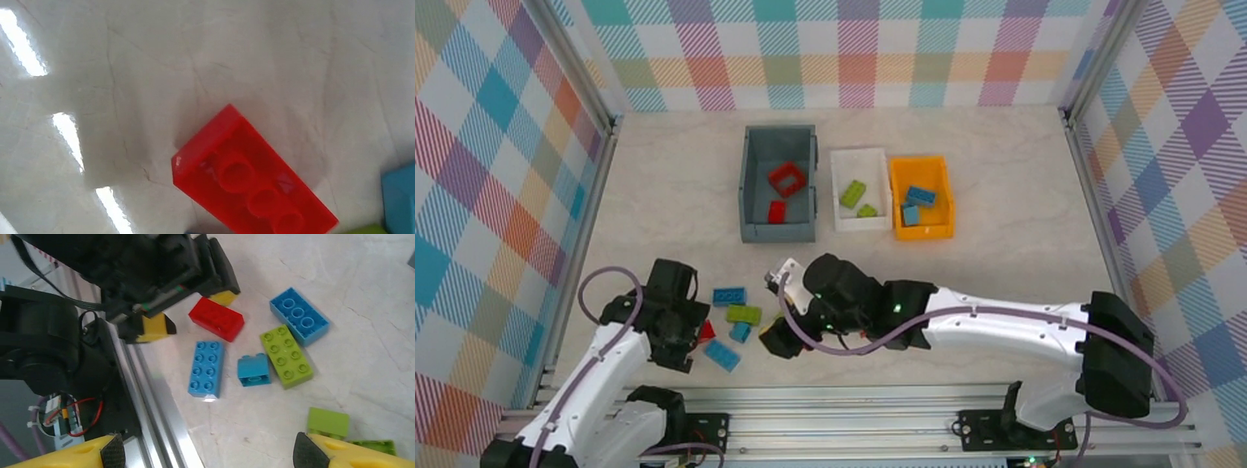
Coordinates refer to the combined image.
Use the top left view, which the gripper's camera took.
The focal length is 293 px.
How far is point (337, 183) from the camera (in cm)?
14.1
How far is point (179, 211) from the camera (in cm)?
12.6
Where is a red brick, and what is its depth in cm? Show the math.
Location: (253, 192)
Edge pixels: (220, 221), (285, 162)
Apparent span = √((285 − 220)² + (221 − 162)²) = 88 px
Actual span ≈ 3.2 cm
Depth = focal length × actual span ÷ apparent span = 293 × 3.2 ÷ 88 = 10.7 cm
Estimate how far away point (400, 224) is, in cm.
14.0
